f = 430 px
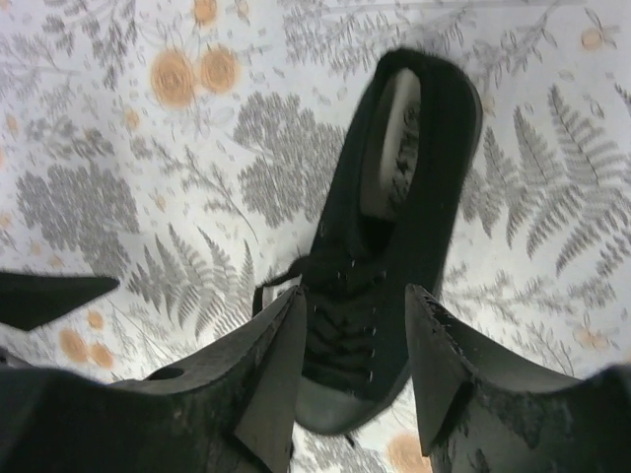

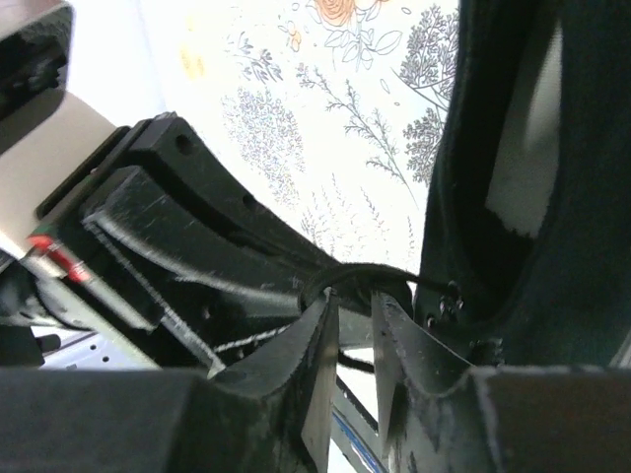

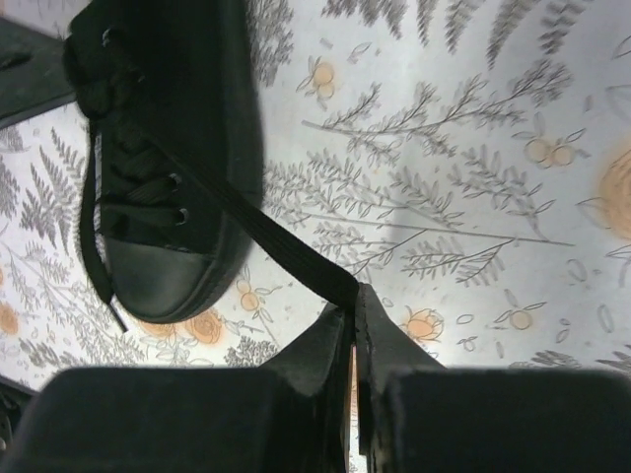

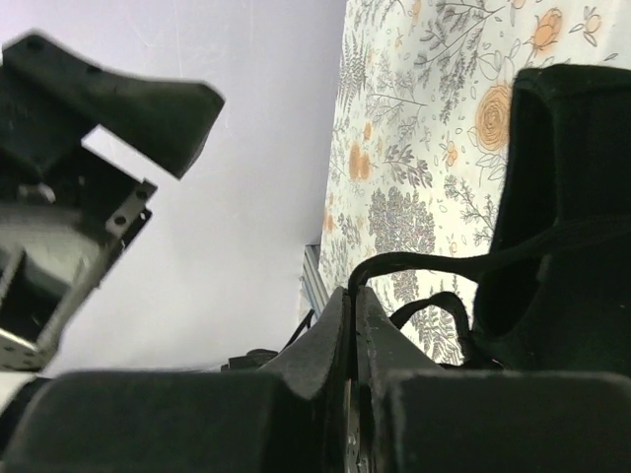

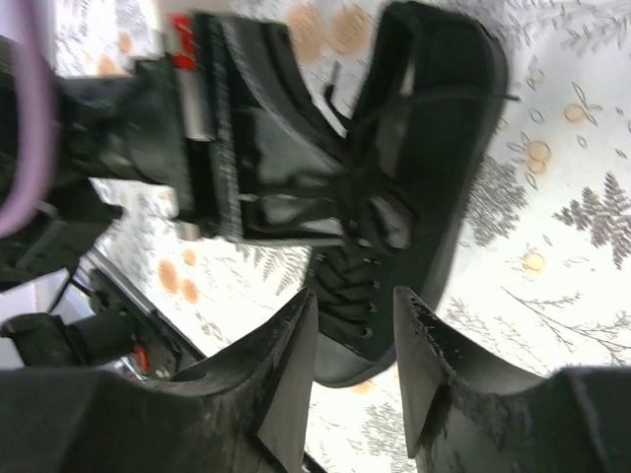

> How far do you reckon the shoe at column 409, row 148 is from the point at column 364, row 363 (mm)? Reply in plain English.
Best guess: 147 mm.
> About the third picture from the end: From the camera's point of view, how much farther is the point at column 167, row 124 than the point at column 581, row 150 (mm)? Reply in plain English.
Close to 45 mm.
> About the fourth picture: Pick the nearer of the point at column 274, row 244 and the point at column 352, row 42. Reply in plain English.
Looks like the point at column 352, row 42.
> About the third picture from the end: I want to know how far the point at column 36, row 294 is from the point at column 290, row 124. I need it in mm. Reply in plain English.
Somewhere around 267 mm.
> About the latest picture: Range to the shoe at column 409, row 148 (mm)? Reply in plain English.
199 mm from the camera.
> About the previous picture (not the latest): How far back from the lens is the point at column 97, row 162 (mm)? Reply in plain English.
It's about 247 mm away.
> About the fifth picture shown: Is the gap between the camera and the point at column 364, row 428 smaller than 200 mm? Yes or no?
no
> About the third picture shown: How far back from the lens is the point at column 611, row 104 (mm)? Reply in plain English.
The depth is 157 mm.
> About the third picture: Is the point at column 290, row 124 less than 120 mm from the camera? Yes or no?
no
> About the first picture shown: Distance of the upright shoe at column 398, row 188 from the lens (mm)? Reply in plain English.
About 250 mm.
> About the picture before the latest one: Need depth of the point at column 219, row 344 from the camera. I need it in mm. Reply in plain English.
Depth: 890 mm.
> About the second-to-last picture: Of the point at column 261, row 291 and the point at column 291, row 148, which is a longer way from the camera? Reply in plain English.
The point at column 261, row 291, I'd say.
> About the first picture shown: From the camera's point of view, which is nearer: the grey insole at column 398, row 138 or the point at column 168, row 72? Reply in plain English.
Going with the grey insole at column 398, row 138.
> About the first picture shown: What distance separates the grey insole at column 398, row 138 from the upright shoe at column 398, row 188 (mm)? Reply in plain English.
Roughly 29 mm.
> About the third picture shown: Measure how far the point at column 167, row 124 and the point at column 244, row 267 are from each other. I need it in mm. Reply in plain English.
Around 90 mm.
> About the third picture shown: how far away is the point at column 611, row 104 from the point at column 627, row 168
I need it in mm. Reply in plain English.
Approximately 26 mm.
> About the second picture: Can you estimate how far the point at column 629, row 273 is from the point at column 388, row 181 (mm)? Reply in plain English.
Roughly 147 mm in a straight line.
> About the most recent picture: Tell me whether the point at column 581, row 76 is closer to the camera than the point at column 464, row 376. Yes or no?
no
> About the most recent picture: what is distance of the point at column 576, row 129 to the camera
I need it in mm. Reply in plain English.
Somewhere near 198 mm.
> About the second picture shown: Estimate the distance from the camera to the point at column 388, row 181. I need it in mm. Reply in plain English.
I'd say 238 mm.
